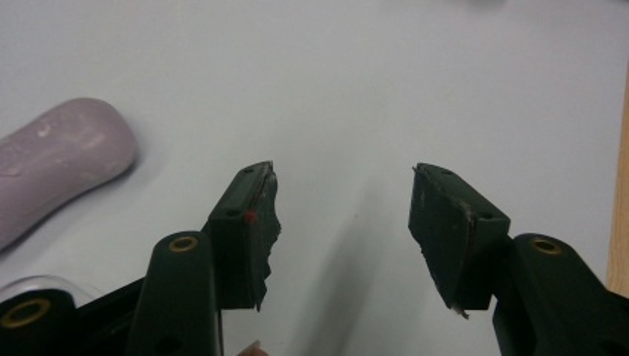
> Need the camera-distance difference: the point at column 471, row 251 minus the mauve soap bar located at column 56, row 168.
That's about -7.4 cm.
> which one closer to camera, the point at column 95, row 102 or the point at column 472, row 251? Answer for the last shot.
Closer: the point at column 472, row 251
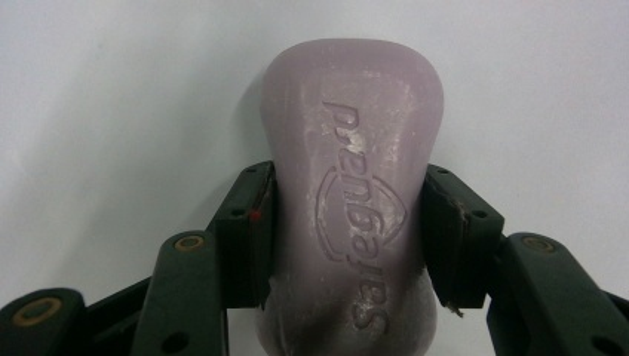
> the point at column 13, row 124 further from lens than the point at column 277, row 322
yes
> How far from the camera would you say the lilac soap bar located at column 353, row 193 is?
7.8 cm from the camera.
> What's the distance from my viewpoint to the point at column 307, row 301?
The point at column 307, row 301 sits about 7.8 cm away.
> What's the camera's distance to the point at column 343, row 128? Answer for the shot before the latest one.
18.3 cm, roughly.
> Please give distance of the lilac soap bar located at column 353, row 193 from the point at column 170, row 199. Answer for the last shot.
My estimate is 6.7 cm.
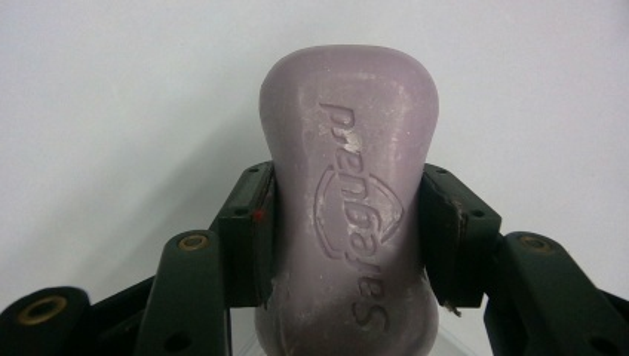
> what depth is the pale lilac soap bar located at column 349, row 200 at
It's 8.0 cm away.
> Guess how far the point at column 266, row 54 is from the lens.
Its depth is about 19.4 cm.
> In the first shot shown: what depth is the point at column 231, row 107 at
I'd estimate 19.2 cm.
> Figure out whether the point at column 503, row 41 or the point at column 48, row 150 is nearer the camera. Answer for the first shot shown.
It's the point at column 48, row 150.
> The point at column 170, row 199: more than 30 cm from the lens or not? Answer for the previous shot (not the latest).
no
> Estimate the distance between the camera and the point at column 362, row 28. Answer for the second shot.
Depth: 10.9 cm.
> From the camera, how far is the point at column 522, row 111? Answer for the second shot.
11.0 cm from the camera.
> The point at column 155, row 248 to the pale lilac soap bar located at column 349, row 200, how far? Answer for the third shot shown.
About 13.0 cm.
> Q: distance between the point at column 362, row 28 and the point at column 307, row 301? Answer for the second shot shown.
About 8.8 cm, straight-line.
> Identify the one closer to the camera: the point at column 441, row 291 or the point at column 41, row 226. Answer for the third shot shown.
It looks like the point at column 441, row 291 is nearer.
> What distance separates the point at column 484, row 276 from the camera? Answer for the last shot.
Close to 7.3 cm.
